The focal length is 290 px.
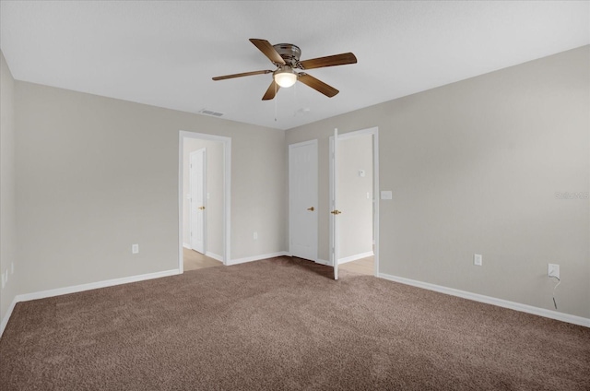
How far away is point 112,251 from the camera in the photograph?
3.86 meters

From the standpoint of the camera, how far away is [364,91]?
3.72 metres

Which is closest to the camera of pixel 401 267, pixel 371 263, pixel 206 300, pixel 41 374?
pixel 41 374

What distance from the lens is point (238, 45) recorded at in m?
2.56

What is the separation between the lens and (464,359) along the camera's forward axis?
210 cm

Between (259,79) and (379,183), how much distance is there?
219cm

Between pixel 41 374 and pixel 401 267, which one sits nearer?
pixel 41 374

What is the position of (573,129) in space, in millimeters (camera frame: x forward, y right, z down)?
(2674, 2567, -607)

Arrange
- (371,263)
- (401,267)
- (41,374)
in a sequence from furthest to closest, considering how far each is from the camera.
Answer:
(371,263)
(401,267)
(41,374)

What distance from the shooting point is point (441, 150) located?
356cm

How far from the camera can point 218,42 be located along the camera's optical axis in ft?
8.25

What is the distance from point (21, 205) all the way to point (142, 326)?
6.93 feet

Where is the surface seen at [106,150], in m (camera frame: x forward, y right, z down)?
(3.84, -2.49, -0.59)

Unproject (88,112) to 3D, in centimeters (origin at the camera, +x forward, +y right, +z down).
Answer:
(372, -265, -106)

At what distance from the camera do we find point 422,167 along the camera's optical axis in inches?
147

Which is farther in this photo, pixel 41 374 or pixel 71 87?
pixel 71 87

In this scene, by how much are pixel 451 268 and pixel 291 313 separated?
200 cm

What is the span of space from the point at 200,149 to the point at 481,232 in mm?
5129

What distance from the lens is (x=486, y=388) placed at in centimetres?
179

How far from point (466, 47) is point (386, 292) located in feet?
8.91

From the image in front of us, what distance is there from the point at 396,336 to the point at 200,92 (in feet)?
11.5

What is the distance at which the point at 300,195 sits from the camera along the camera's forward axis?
18.1ft

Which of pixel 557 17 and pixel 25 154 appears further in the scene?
pixel 25 154
